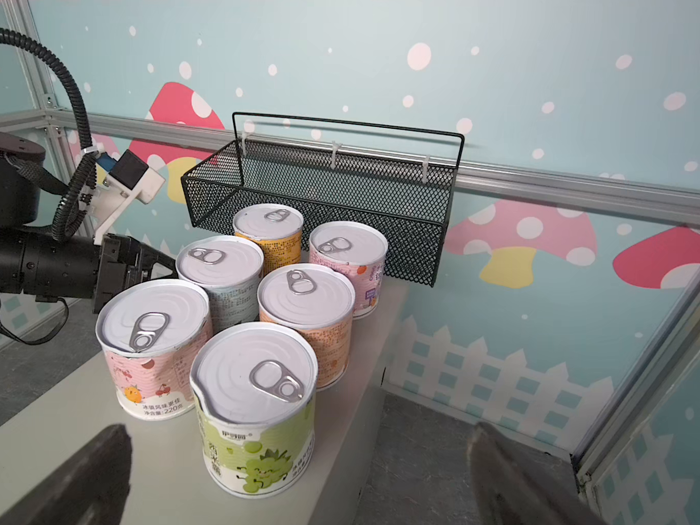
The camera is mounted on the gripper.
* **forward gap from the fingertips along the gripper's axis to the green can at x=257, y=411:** 6.7 cm.
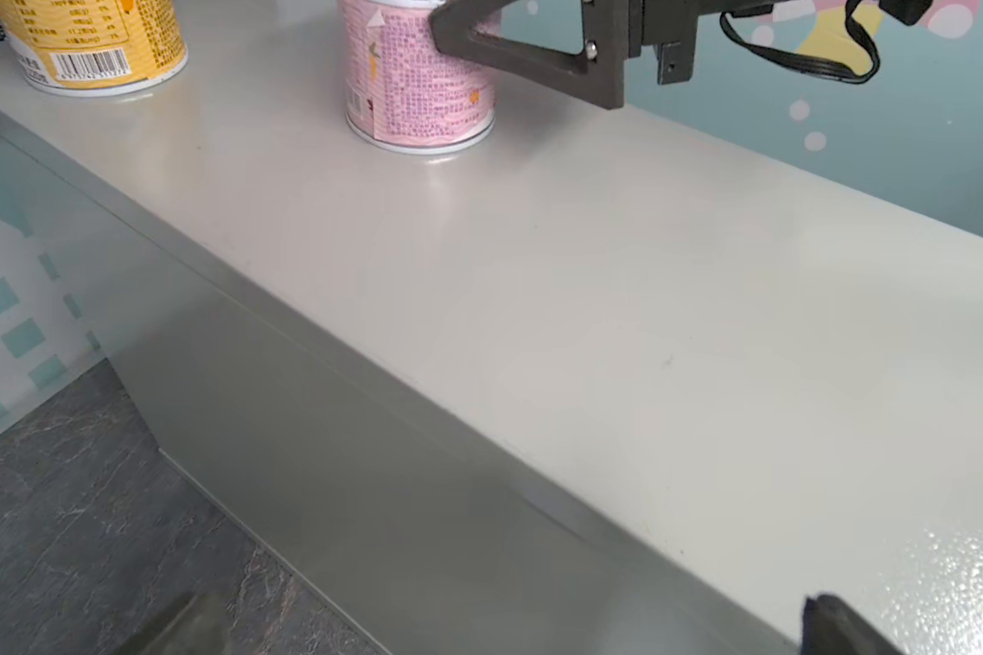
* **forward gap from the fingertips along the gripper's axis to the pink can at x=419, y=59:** 19.6 cm.
